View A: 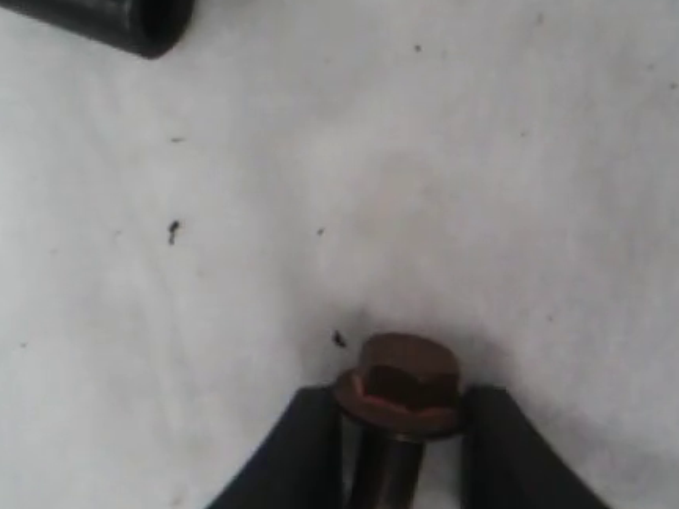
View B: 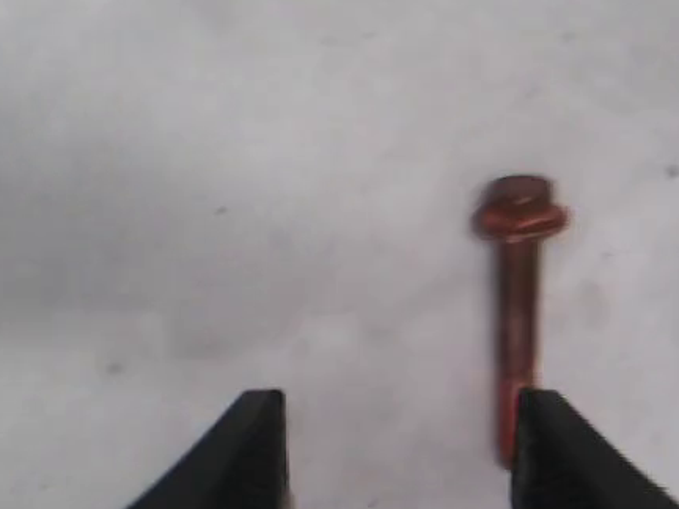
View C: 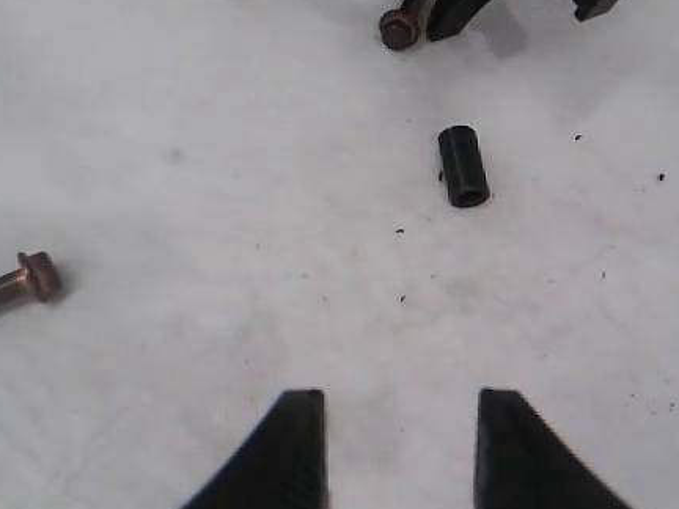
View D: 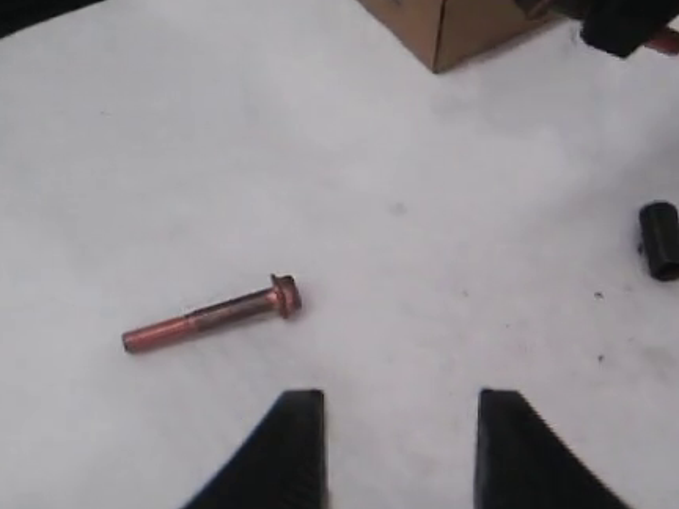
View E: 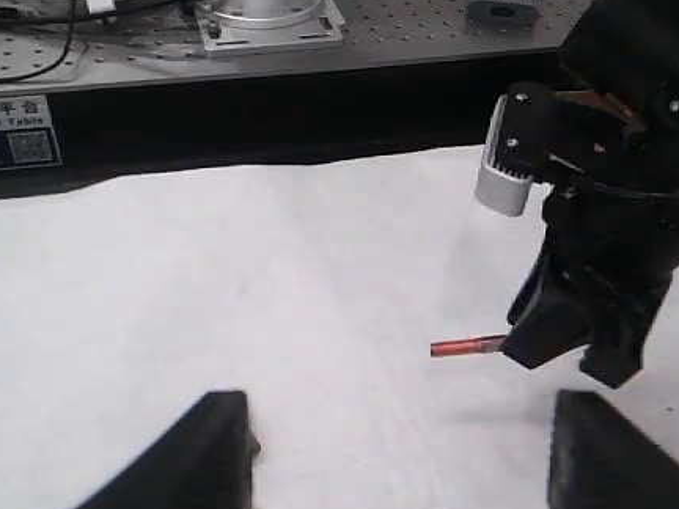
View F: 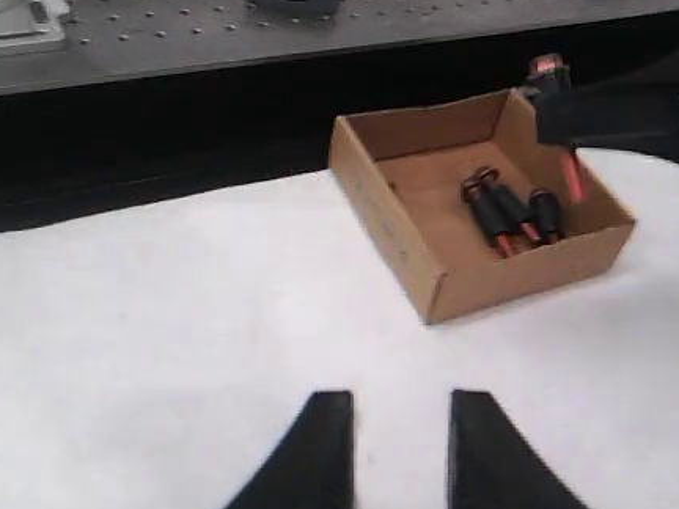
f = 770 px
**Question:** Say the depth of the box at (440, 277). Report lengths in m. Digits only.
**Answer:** 0.440

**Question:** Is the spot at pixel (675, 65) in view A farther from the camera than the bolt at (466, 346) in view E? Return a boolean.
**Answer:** False

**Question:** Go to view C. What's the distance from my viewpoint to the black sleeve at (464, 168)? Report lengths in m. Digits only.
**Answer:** 0.334

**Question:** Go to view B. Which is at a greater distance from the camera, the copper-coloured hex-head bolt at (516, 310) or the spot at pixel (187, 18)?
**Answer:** copper-coloured hex-head bolt at (516, 310)

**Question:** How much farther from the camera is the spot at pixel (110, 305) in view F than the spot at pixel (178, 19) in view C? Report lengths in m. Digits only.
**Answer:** 0.085

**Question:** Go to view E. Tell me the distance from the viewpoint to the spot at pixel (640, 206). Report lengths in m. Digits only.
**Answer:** 0.323

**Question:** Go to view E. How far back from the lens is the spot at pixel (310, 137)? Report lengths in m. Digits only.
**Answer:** 0.729

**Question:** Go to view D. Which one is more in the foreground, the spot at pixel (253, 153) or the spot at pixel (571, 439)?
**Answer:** spot at pixel (571, 439)

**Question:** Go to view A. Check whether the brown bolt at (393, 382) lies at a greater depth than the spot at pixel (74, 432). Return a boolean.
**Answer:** False

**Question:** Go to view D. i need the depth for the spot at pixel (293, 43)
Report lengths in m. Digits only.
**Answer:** 0.441

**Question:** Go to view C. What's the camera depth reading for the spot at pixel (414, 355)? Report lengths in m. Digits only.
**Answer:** 0.308

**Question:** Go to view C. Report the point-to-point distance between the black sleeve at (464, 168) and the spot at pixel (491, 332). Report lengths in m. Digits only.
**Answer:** 0.072

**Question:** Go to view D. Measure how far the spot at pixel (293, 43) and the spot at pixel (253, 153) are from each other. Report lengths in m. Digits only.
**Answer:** 0.085

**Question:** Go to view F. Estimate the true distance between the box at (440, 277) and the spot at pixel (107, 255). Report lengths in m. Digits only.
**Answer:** 0.201

